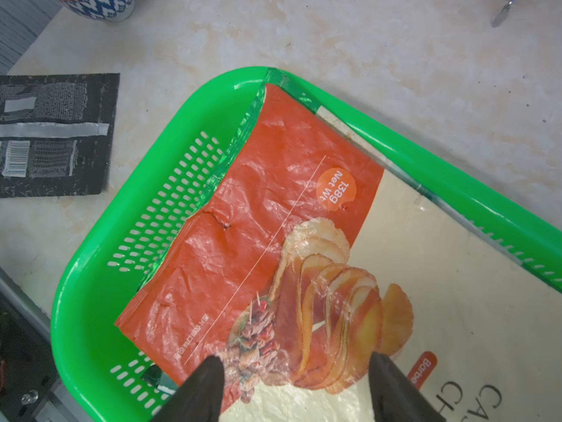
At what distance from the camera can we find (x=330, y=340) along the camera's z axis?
0.141m

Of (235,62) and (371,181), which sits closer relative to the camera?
(371,181)

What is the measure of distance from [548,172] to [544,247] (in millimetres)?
148

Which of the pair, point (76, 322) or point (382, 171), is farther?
point (76, 322)

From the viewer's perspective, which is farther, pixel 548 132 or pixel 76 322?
pixel 548 132

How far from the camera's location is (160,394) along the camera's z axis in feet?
0.577

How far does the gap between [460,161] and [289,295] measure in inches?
8.97

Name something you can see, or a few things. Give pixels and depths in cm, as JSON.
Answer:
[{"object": "orange-and-cream bag", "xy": [256, 219], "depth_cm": 16.2}, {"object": "green basket", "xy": [85, 292], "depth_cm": 18.1}]

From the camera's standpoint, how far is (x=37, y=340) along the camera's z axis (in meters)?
0.273

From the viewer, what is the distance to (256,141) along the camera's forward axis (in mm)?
168

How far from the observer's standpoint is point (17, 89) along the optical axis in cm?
34.7

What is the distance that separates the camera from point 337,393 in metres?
0.136

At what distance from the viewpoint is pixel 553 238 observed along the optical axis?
0.448 ft

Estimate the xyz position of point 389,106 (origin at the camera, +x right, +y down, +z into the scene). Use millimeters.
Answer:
(122, -109, 263)

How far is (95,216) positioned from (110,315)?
156mm

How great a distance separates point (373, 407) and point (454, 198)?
0.136 metres

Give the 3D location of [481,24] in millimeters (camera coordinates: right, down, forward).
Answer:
(228, -197, 264)

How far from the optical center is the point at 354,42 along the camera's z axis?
11.24 inches
